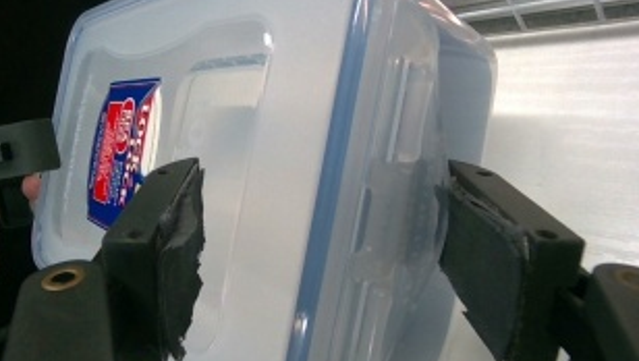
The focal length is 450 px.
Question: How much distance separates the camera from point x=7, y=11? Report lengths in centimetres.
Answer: Estimated at 95.1 cm.

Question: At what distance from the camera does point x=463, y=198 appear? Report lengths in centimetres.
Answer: Roughly 9.2 cm from the viewpoint.

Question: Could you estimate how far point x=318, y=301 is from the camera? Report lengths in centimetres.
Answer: Point x=318, y=301 sits about 7.9 cm away.

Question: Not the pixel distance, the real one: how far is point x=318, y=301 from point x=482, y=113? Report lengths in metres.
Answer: Just about 0.087 m.

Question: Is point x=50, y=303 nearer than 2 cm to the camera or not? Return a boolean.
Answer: false

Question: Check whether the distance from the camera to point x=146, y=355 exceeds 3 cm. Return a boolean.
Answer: true

